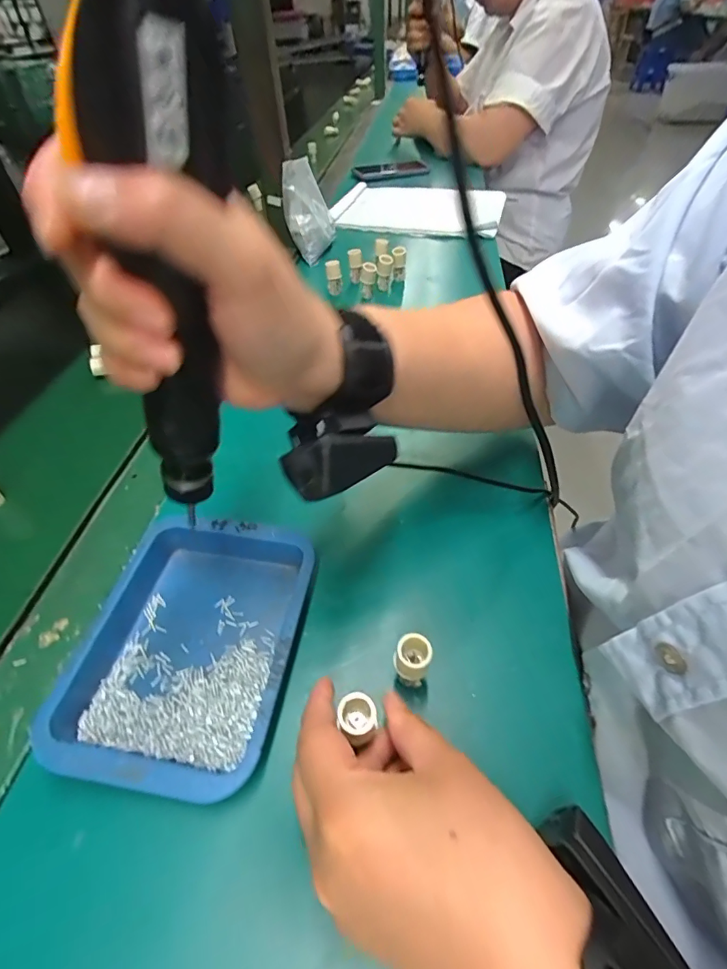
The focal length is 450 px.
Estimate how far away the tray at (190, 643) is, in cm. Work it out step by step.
Opposite edges: (214, 519), (132, 791)
Real span ≈ 17.3 cm
Apparent span = √((214 - 132)² + (791 - 519)²) = 284 px
Distance = focal length × real span / apparent span = 450 × 17.3 / 284 = 27.4 cm
